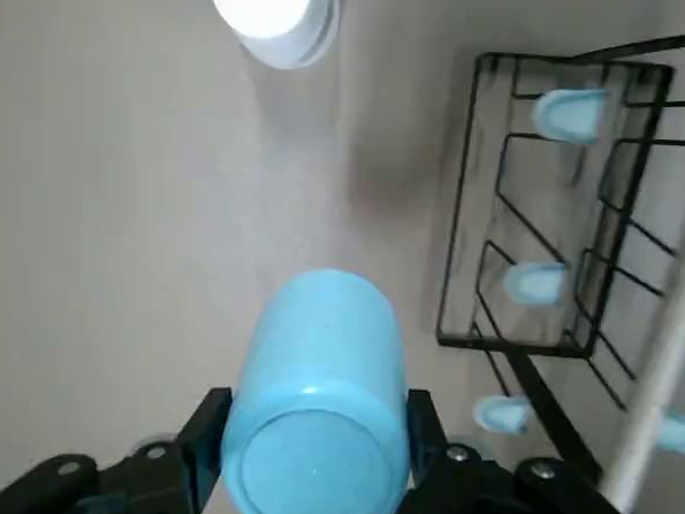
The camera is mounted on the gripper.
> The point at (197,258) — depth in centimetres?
Along the camera's viewing axis, the point at (197,258) is 37.7 cm out.
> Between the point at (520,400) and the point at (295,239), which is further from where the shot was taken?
Of the point at (295,239) and the point at (520,400), the one sitting further away is the point at (295,239).
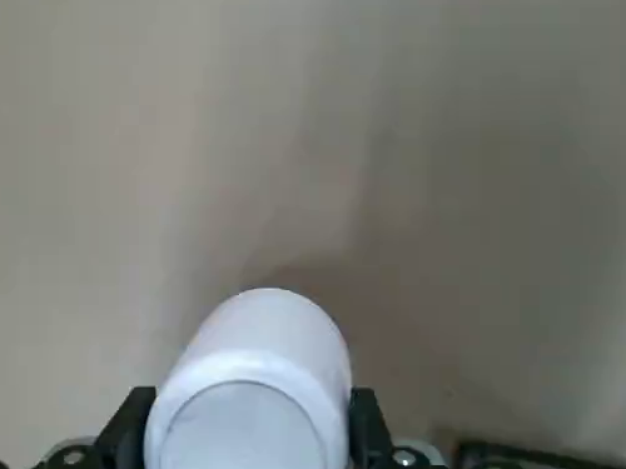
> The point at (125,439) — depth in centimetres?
Along the camera's viewing axis, the point at (125,439) is 11.4 cm out.
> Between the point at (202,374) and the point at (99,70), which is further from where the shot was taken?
Of the point at (99,70) and the point at (202,374), the one sitting further away is the point at (99,70).
